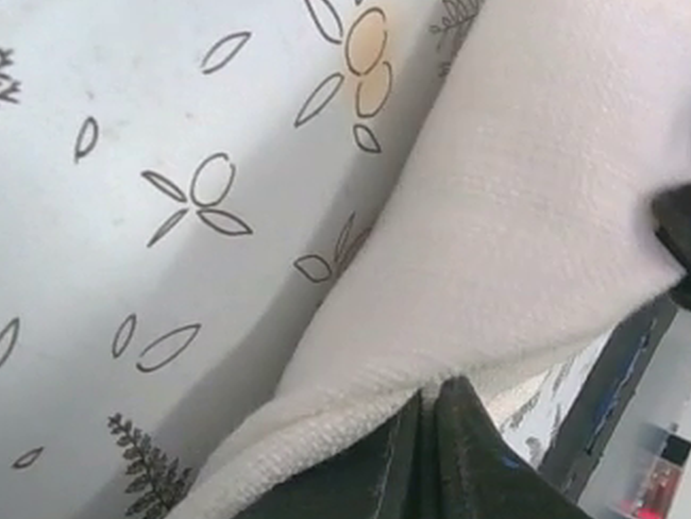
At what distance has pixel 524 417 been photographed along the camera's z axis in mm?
266

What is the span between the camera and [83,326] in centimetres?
9.0

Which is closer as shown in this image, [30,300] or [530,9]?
[30,300]

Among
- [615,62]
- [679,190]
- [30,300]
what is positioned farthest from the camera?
[615,62]

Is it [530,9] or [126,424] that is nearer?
[126,424]

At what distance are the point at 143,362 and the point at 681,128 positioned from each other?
88 mm

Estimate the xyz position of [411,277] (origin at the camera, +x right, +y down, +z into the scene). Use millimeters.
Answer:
(10, 3, 122)

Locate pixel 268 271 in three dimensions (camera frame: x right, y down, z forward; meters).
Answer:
(-0.010, 0.002, 0.115)

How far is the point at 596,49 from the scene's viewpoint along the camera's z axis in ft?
0.415

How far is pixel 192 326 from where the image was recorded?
0.106 meters

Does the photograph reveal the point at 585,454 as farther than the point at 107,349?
Yes

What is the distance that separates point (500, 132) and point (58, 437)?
0.073 meters

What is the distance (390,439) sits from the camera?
106mm

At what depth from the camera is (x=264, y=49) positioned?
0.322 ft

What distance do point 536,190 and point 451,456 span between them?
0.143 ft

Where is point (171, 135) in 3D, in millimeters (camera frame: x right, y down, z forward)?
(-18, -13, 91)

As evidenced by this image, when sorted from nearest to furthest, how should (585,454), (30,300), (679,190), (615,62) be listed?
1. (30,300)
2. (679,190)
3. (615,62)
4. (585,454)

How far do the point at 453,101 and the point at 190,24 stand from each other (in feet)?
0.174

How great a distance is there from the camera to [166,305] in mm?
100

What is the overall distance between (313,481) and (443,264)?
0.041 metres

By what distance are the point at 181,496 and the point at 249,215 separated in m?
0.041

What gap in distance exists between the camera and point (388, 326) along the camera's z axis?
0.394 feet

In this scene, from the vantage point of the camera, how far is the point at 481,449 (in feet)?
0.331
